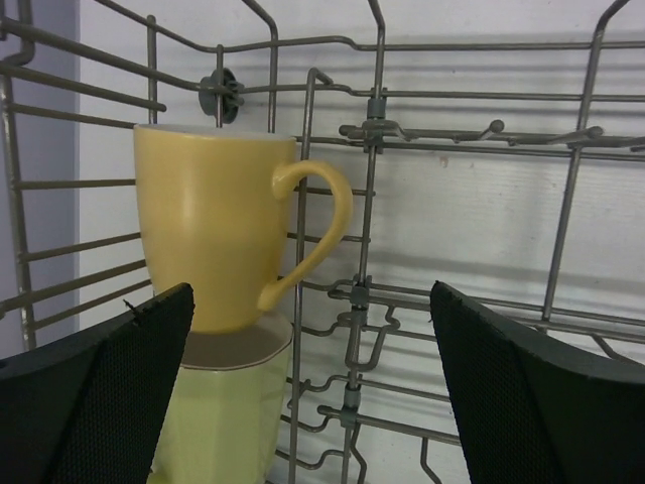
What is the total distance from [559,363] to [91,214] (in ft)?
1.249

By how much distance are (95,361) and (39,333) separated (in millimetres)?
378

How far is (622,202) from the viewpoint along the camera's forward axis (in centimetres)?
23.4

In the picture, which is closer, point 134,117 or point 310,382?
point 310,382

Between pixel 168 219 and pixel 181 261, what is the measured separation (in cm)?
2.1

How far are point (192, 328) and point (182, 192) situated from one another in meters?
0.074

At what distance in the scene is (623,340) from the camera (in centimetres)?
23.1

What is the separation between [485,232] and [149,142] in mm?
205

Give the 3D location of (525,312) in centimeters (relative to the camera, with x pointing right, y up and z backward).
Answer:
(12.9, -4.4, -25.7)

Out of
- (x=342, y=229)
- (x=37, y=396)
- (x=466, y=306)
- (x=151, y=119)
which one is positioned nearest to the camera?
(x=37, y=396)

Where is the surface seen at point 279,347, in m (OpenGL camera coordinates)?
(-0.026, -0.054, -0.207)

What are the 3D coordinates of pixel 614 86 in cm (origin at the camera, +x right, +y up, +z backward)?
(16.5, 9.2, -22.4)

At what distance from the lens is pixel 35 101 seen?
333mm

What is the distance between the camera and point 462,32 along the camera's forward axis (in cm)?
24.3

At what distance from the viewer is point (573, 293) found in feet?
0.815

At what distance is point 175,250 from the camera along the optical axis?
0.184m

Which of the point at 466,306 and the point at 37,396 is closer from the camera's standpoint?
the point at 37,396

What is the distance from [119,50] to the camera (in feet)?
1.033

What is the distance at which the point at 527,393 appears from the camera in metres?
0.082

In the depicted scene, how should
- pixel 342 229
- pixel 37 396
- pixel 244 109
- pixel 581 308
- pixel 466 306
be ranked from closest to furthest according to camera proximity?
pixel 37 396 → pixel 466 306 → pixel 342 229 → pixel 581 308 → pixel 244 109

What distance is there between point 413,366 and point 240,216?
0.583ft

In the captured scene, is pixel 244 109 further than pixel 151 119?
Yes

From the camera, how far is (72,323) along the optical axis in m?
0.383
